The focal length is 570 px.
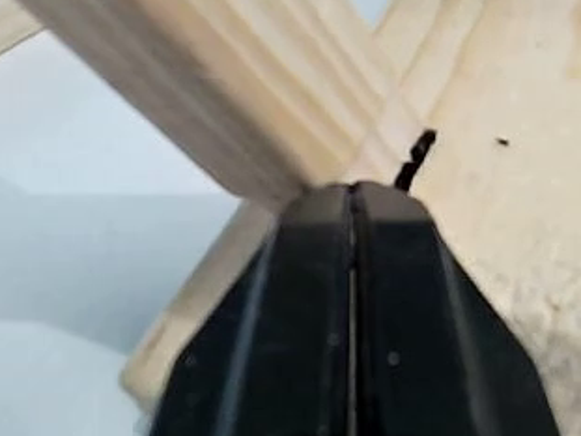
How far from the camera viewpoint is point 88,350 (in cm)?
12.8

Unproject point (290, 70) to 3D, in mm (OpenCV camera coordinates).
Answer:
(0, -24, 93)

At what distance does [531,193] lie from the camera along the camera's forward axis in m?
0.104

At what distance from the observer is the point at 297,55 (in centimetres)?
9.3

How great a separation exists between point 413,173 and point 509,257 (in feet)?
0.091

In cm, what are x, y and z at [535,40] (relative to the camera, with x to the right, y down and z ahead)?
(5.8, -4.2, 12.8)

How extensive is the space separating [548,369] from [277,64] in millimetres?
63

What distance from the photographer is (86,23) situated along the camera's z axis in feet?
0.270

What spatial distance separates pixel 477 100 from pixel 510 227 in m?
0.034

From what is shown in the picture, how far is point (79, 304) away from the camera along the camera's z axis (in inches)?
5.45

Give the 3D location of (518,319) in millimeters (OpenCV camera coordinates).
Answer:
(37, 16, 91)

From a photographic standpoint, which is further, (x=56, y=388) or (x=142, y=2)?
(x=56, y=388)

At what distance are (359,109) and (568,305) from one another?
50mm

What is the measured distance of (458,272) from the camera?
0.231 feet

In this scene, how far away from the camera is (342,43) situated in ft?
0.328

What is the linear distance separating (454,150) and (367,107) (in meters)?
0.022

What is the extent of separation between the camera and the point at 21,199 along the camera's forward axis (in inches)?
6.77

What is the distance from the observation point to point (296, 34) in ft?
0.304
